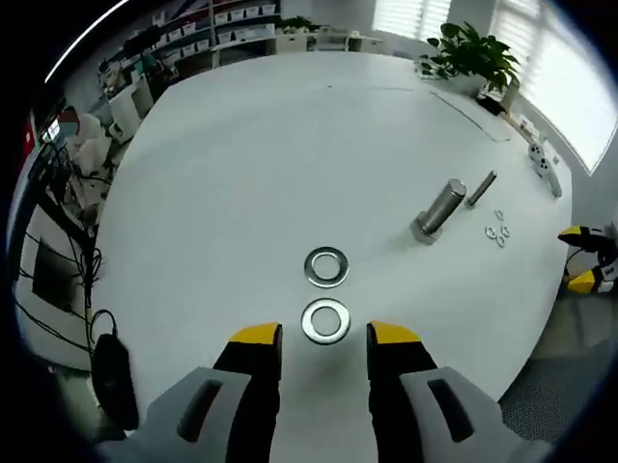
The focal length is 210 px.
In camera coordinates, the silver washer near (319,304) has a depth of six inches.
